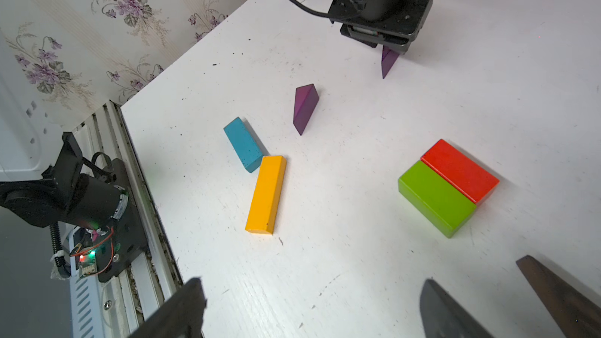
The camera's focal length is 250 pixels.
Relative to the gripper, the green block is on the right.
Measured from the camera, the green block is twenty-three centimetres away.
